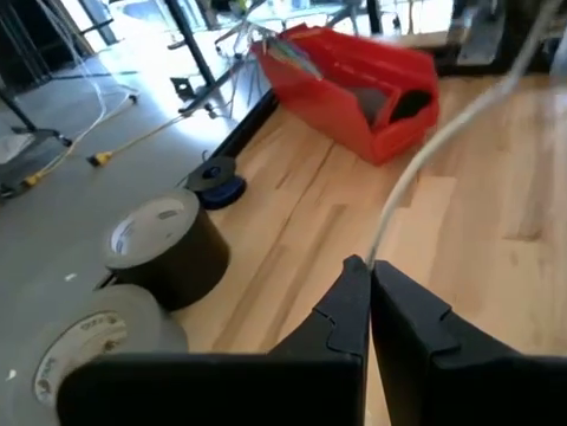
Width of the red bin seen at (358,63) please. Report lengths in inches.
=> Just about 5.6 in.
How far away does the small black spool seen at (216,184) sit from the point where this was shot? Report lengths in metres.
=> 0.475 m from the camera.
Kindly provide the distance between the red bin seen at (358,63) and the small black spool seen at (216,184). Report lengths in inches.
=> About 10.0 in, straight-line.
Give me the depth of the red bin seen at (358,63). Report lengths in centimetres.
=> The depth is 52.8 cm.
